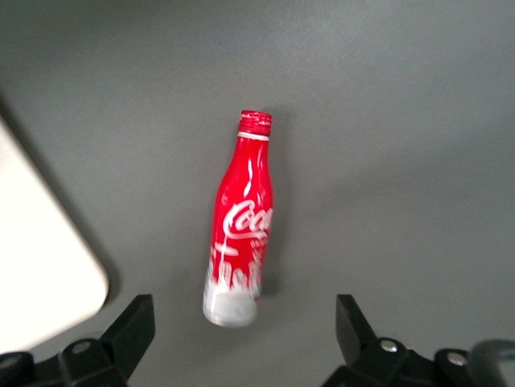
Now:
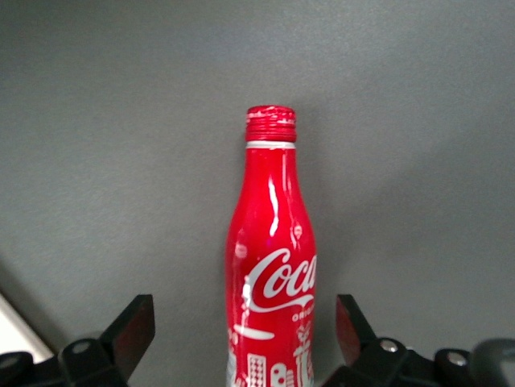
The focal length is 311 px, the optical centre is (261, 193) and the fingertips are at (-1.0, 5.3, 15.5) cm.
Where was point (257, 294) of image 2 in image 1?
[231, 226]
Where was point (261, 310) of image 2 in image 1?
[233, 237]
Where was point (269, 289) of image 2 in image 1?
[239, 225]
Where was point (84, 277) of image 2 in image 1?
[117, 205]
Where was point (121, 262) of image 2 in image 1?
[143, 198]
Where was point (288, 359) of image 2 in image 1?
[244, 268]
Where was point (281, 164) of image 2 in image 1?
[258, 150]
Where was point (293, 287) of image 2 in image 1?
[254, 226]
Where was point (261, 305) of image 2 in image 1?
[232, 234]
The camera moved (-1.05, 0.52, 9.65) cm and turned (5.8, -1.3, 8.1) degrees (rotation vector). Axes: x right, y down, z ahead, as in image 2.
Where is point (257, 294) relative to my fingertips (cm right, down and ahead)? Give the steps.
In image 1: (231, 226)
Lens distortion: small
With the camera's turn undone = (231, 226) rotated by (-5.8, 1.3, -8.1) degrees = (245, 262)
Disparity in y = 262 − 294 = -32 px
Pixels from centre = 262 − 193 = 69 px
Depth = (focal length × move down − pixels from centre × move ahead) ÷ disparity = (311 × 0.52 − 69 × 9.65) ÷ (-32) = (161.72 − 665.85) ÷ (-32) = -504.13 ÷ (-32) = 15.8 cm
Right of the camera = (x − centre x) × depth ÷ focal length = (257 − 261) × 15.8 ÷ 311 = -0.2 cm
Down from the camera = (y − centre y) × depth ÷ focal length = (294 − 193) × 15.8 ÷ 311 = 5.1 cm
From the fingertips = (right, down, depth) − fingertips = (-0.2, 5.1, 15.8) − (-1.0, 5.3, 15.5) = (0.8, -0.2, 0.3) cm
Would the fingertips close on that exact spot? yes
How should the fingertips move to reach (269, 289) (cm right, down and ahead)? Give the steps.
In image 1: (239, 225)
Lens distortion: small
With the camera's turn undone = (239, 225) rotated by (-5.8, 1.3, -8.1) degrees = (253, 259)
Disparity in y = 259 − 289 = -30 px
Pixels from centre = 259 − 193 = 66 px
Depth = (focal length × move down − pixels from centre × move ahead) ÷ disparity = (311 × 0.52 − 66 × 9.65) ÷ (-30) = (161.72 − 636.9) ÷ (-30) = -475.18 ÷ (-30) = 15.8 cm
Right of the camera = (x − centre x) × depth ÷ focal length = (269 − 261) × 15.8 ÷ 311 = 0.4 cm
Down from the camera = (y − centre y) × depth ÷ focal length = (289 − 193) × 15.8 ÷ 311 = 4.9 cm
From the fingertips = (right, down, depth) − fingertips = (0.4, 4.9, 15.8) − (-1.0, 5.3, 15.5) = (1.4, -0.4, 0.3) cm
Would the fingertips close on that exact spot? yes
